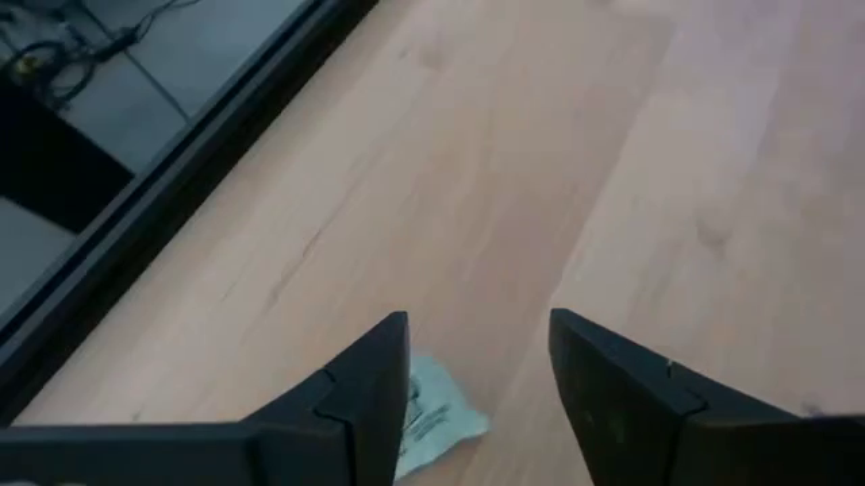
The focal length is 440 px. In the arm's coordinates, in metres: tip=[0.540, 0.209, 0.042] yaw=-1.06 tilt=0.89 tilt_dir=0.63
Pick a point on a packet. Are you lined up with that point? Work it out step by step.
Packet: pixel (431, 419)
Where the gripper would land, going straight down: (483, 362)
Error right in the picture ≈ -0.016 m
Error up in the picture ≈ -0.017 m
Picture right, in the arm's axes = (cos(yaw), sin(yaw)) = (cos(-1.06), sin(-1.06)) = (0.489, -0.872)
Picture up, in the arm's axes = (-sin(yaw), cos(yaw)) = (0.872, 0.489)
Move = error right × picture right + error up × picture up = -0.016 × (0.489, -0.872) + (-0.017) × (0.872, 0.489) = (-0.023, 0.006) m
New position = tip + move = (0.540, 0.209) + (-0.023, 0.006) = (0.517, 0.215) m
Length of the move = √((-0.023)² + 0.006²) = 0.024 m
Lined up (within 0.02 m)? 0.024 ≥ 0.02, so no
